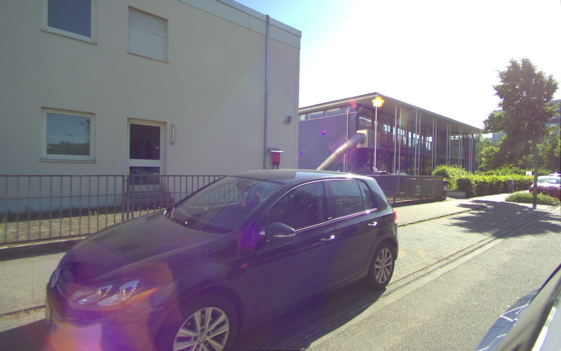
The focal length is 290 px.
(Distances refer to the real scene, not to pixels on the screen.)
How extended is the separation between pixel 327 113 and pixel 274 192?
25681 millimetres

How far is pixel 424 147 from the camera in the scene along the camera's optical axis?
95.2ft

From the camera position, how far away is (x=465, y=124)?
34.5m

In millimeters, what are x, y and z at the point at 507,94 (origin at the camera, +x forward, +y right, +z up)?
(16149, 12847, 4131)

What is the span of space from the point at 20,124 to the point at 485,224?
44.5 ft

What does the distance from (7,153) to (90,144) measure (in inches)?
77.8

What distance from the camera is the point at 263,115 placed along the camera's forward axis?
13.5 m

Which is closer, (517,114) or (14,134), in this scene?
(14,134)

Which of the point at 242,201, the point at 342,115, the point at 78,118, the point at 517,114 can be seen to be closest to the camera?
the point at 242,201

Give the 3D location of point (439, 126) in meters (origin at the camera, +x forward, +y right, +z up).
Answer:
(35.89, 20.19, 5.43)

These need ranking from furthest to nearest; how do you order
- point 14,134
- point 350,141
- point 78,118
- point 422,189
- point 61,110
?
1. point 350,141
2. point 422,189
3. point 78,118
4. point 61,110
5. point 14,134

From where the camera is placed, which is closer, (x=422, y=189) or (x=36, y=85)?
(x=36, y=85)

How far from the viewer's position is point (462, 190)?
57.0 ft

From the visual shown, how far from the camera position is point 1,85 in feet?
25.6

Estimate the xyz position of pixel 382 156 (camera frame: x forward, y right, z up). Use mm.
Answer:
(26602, 9696, 1338)

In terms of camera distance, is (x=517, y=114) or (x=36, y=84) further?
(x=517, y=114)

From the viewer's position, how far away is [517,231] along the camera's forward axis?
7664 millimetres

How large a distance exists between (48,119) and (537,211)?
17.8 meters

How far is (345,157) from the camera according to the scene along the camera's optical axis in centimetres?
2418

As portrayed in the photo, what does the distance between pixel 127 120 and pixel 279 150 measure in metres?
6.69

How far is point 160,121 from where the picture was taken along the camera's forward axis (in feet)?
35.4

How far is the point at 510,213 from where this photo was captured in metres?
10.8

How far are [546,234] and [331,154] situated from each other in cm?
1640
